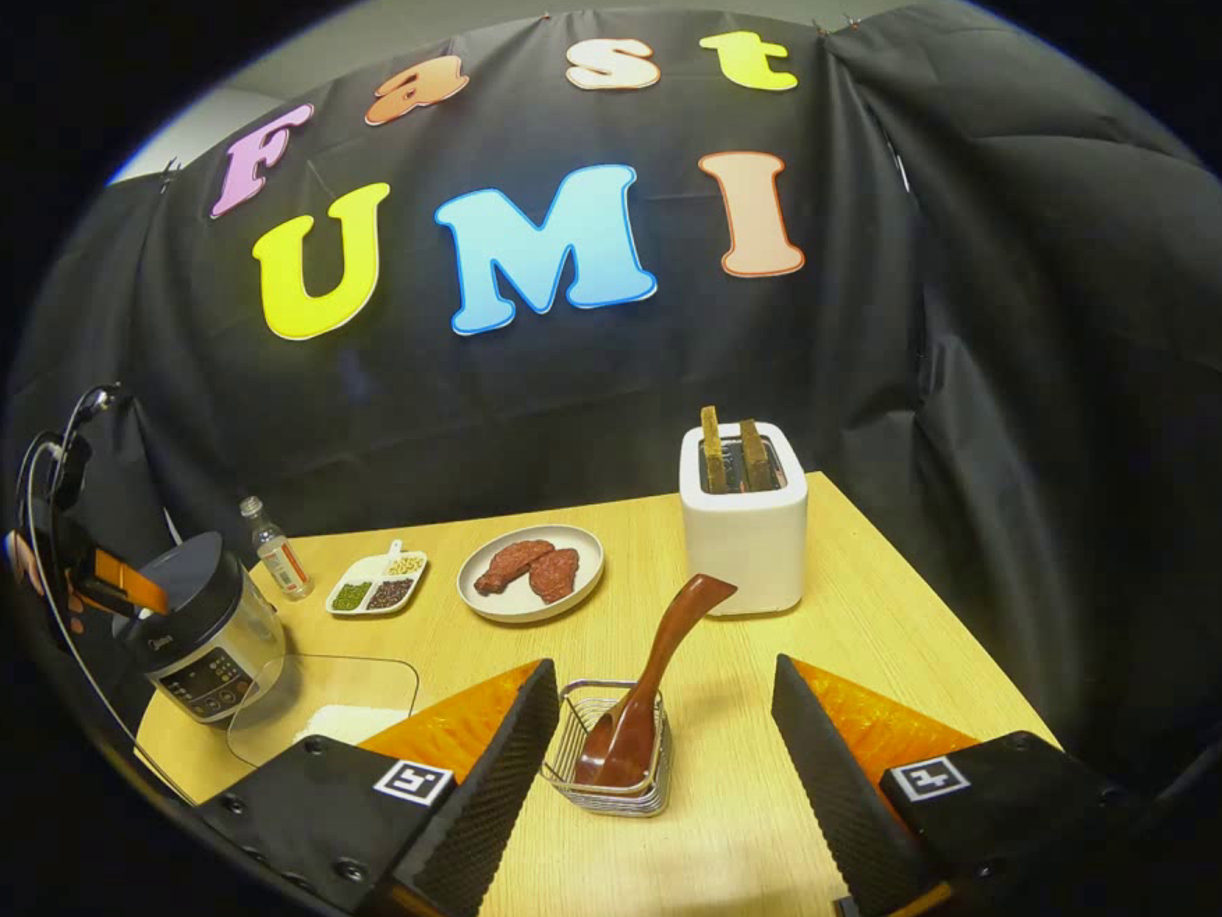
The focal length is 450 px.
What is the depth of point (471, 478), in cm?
80.4
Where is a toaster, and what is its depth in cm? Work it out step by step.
Pixel: (744, 517)
Opposite edges: (684, 523), (805, 512)
Span in the image = √((805 − 684)² + (523 − 512)²) = 121 px
True span ≈ 11.4 cm
Distance from the camera = focal length × true span / span in the image = 450 × 11.4 / 121 = 42.4 cm
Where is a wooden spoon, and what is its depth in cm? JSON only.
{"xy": [648, 680], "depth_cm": 27.2}
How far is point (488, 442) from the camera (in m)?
0.784
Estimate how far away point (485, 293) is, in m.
0.671
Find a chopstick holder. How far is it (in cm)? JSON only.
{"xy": [638, 802], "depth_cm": 22.6}
